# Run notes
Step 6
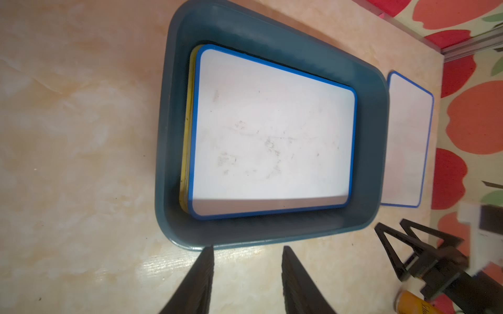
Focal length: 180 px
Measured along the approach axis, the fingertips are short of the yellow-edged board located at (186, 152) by 133 mm.
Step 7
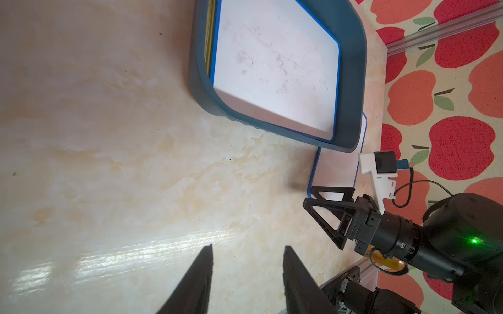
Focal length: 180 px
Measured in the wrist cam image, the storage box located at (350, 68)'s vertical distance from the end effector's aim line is 72 mm up.
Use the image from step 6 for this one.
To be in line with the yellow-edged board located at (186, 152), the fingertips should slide 77 mm to the left.
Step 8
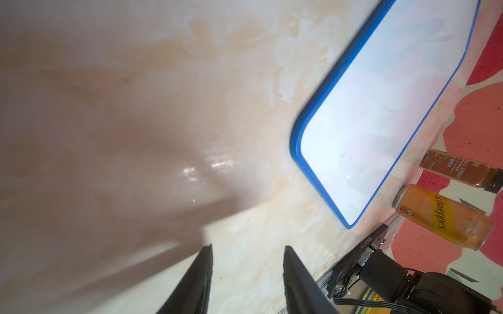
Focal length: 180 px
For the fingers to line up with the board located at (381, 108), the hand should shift 116 mm to the right.
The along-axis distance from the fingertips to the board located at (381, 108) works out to 91 mm.
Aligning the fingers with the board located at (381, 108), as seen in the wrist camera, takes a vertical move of 52 mm up.
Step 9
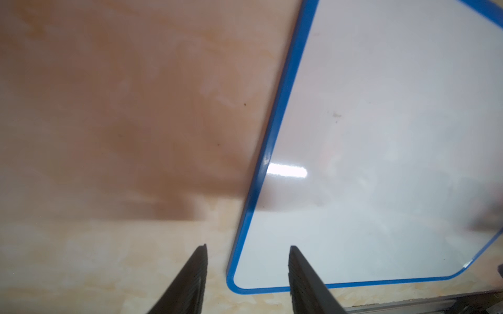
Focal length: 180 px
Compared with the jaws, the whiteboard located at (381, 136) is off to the right.
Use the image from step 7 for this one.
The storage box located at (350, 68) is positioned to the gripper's right.
